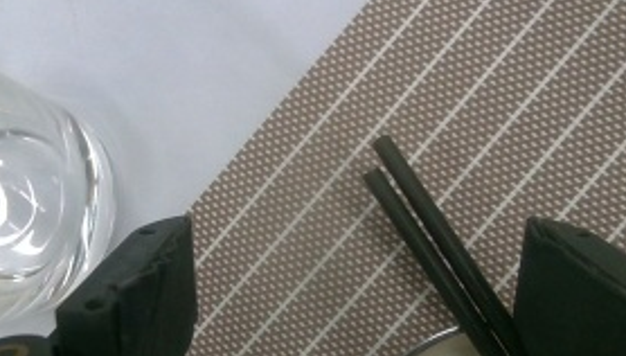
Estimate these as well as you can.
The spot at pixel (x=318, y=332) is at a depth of 5.1 in.
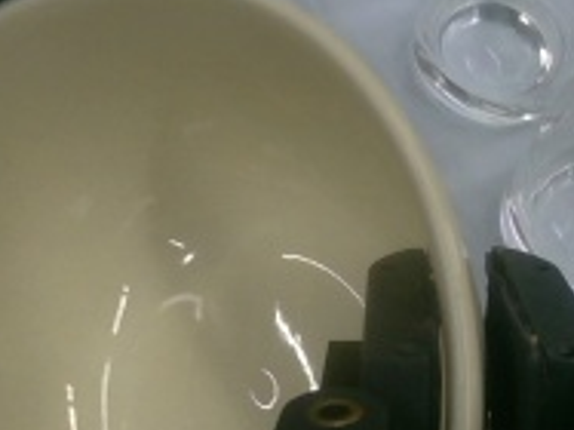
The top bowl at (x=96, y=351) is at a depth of 5.9 in.
